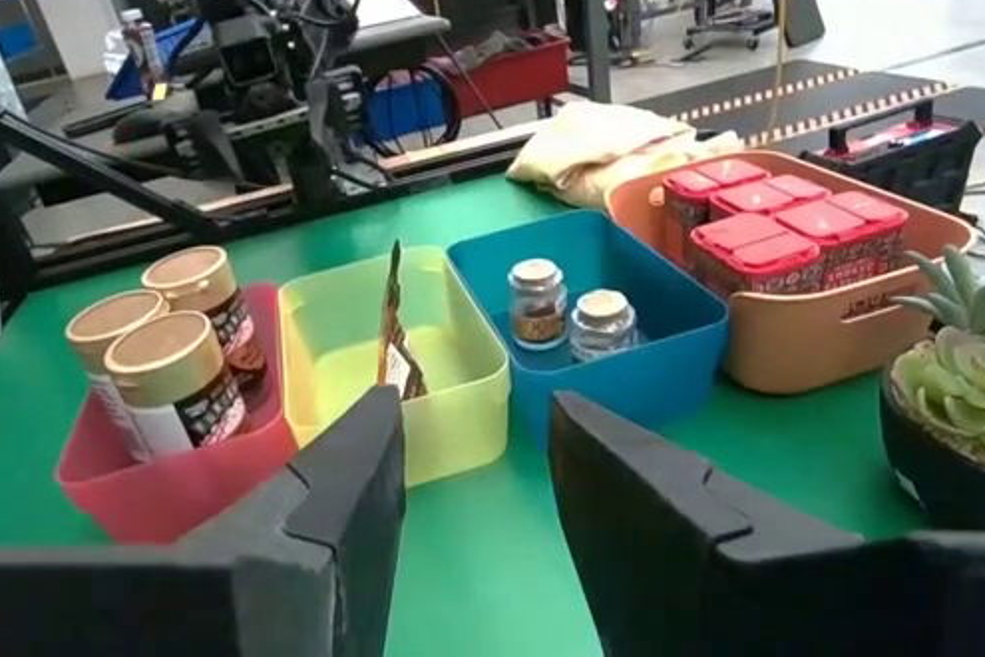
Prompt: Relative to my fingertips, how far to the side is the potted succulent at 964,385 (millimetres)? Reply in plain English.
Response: Compared with the fingertips, the potted succulent at 964,385 sits off to the side by 205mm to the right.

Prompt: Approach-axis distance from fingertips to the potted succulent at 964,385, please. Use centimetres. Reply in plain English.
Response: Looking down the gripper's axis, the fingertips are behind the potted succulent at 964,385 by 13.2cm.

